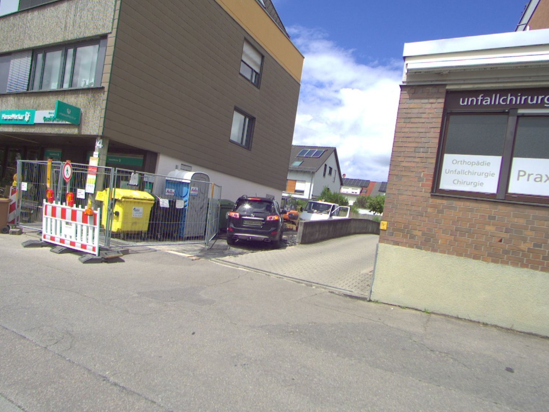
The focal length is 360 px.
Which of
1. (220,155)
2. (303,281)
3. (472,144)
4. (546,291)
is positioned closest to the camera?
(546,291)

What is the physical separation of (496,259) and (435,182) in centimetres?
153

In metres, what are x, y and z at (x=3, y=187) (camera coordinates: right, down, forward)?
(-13.10, -0.86, 16.59)

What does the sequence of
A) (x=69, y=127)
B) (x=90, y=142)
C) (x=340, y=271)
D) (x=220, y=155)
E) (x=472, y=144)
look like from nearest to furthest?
1. (x=472, y=144)
2. (x=340, y=271)
3. (x=69, y=127)
4. (x=90, y=142)
5. (x=220, y=155)

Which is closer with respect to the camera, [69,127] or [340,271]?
[340,271]

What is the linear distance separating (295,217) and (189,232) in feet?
67.5

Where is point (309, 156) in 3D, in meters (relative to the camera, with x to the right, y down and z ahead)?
(4.77, -6.53, 50.48)

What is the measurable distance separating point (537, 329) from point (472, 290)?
0.96 meters

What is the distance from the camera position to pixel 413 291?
652cm

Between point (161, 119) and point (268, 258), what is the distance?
20.6 feet

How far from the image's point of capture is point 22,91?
13.1m

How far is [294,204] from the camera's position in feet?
131

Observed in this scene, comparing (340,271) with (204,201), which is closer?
(340,271)

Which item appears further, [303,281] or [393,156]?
[303,281]

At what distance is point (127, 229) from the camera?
10386 millimetres

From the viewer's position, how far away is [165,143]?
508 inches

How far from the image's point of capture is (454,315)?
6.21 m

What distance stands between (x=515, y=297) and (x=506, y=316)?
316mm

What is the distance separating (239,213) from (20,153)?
15884mm

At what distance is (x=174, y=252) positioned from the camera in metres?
9.38

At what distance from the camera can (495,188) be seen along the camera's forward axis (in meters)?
6.29

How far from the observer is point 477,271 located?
614 cm

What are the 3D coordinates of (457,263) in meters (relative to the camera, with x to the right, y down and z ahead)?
(3.05, 0.93, 6.29)
